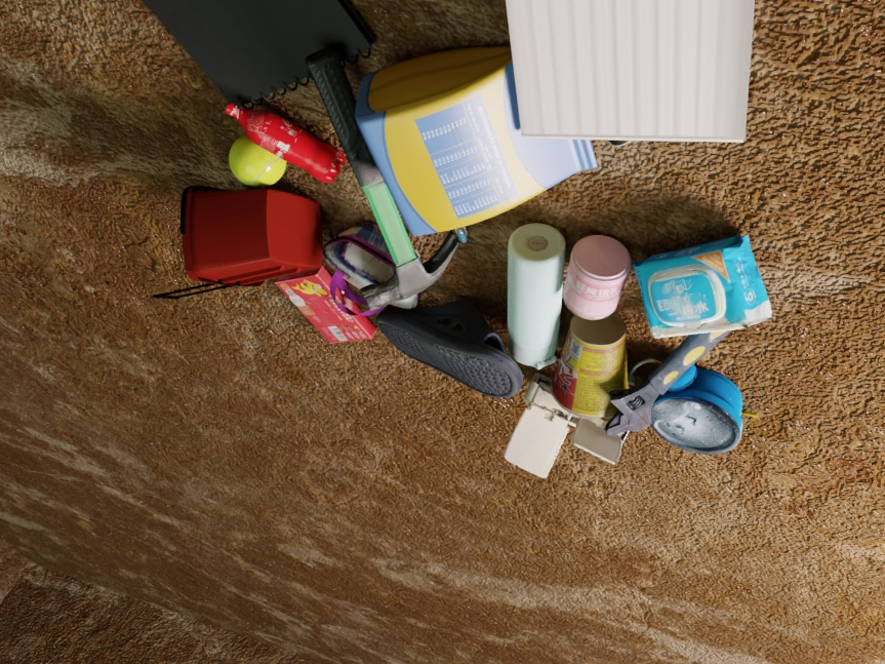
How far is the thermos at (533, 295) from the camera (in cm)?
112.7
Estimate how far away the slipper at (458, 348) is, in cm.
124.2
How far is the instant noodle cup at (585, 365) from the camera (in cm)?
115.6
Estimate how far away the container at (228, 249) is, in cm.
116.5
